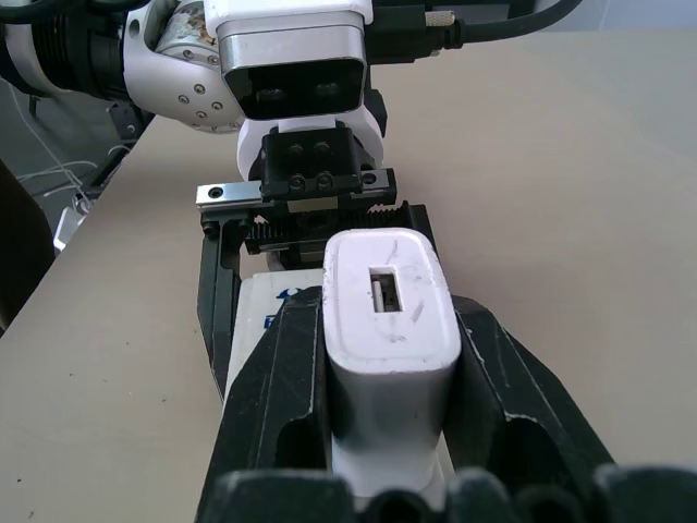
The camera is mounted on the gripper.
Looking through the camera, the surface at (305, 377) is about 6.2 centimetres away.
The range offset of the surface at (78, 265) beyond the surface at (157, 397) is 6.8 centimetres.
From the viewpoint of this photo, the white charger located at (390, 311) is 8.0 centimetres away.
